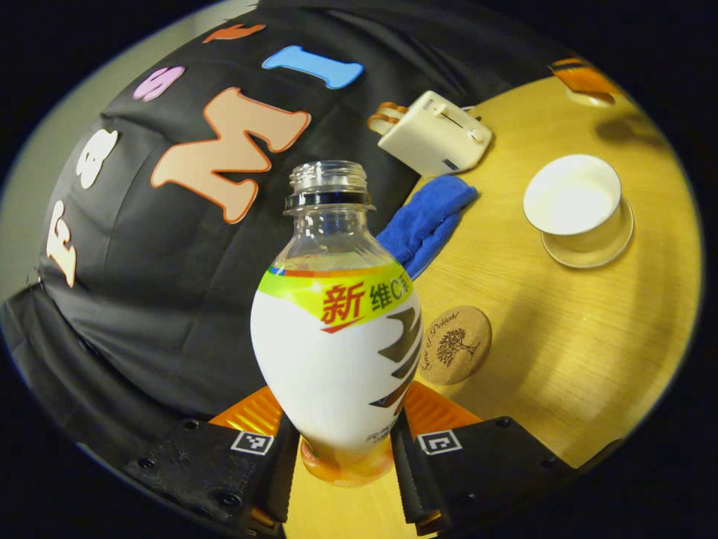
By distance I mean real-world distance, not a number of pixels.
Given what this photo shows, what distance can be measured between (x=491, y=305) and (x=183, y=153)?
0.781m

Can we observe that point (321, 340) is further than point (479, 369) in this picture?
No

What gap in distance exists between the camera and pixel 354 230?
0.296 ft

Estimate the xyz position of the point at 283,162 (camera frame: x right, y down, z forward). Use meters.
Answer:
(-0.199, -0.331, 0.565)

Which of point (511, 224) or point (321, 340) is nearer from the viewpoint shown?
point (321, 340)

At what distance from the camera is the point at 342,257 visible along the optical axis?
8.1cm

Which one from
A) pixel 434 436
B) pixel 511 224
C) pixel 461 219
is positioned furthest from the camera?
pixel 461 219

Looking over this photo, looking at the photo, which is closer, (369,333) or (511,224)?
(369,333)

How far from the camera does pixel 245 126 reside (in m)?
0.493

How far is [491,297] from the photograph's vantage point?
0.217 metres

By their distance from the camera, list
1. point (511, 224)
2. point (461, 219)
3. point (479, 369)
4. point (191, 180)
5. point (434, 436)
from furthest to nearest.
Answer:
1. point (191, 180)
2. point (461, 219)
3. point (511, 224)
4. point (479, 369)
5. point (434, 436)

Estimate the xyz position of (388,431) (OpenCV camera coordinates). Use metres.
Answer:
(0.015, 0.088, 0.089)

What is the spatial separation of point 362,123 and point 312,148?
18.6 centimetres

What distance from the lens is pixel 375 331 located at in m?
0.073

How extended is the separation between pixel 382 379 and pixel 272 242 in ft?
2.015

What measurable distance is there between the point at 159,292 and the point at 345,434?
703 mm

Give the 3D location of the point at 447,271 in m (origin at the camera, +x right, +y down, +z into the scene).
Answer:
(0.122, 0.003, 0.314)

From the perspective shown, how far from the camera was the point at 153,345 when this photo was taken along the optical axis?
0.482 m

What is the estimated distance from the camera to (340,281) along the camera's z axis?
0.242 feet

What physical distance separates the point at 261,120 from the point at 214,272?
0.502 m

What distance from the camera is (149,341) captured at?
478 mm

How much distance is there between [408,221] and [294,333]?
0.416 metres

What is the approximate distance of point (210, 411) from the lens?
50.8 cm
